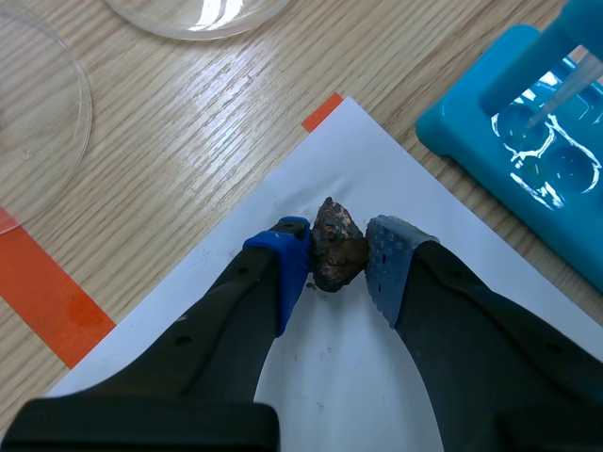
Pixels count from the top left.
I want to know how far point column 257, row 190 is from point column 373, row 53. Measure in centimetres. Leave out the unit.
7.3
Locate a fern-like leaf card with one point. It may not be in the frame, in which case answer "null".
null
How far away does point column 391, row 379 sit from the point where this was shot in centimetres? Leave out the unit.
12.5
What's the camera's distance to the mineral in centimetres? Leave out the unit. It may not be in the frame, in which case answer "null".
13.0
